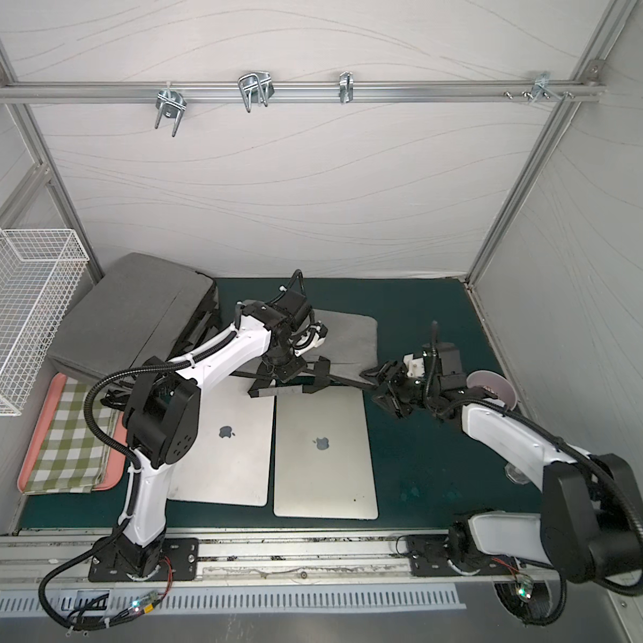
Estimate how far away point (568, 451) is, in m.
0.484
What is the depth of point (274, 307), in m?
0.753
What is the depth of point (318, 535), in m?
0.789
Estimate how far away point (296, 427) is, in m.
0.920
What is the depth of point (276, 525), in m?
0.797
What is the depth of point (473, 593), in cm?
72.7
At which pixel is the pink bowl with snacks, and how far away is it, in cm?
(487, 378), 95.9 cm
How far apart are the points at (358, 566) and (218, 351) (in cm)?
52.2
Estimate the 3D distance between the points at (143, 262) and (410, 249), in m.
0.816
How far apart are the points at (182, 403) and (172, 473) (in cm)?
12.3
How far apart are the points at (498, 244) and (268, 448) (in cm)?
87.1
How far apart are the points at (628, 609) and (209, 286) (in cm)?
110.9
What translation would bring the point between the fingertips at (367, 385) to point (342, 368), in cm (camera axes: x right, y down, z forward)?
-5.6, -3.7, 0.8
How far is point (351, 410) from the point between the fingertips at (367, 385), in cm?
9.1
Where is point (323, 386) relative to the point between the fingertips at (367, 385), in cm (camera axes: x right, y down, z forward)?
-9.7, 0.6, 2.6
